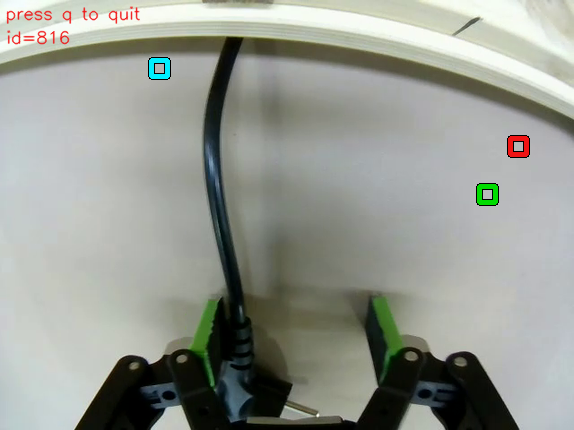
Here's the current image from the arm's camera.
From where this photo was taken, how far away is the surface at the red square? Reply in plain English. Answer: The estimated depth of the surface at the red square from the camera is 12.9 cm.
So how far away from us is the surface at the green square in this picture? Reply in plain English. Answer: The distance from the camera to the surface at the green square is 13.5 cm.
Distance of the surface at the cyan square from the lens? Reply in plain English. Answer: The surface at the cyan square appears at a camera distance of 12.9 cm.
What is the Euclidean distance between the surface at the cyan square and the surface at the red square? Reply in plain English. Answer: Taking depth into account, the surface at the cyan square and the surface at the red square are 17.6 cm apart.
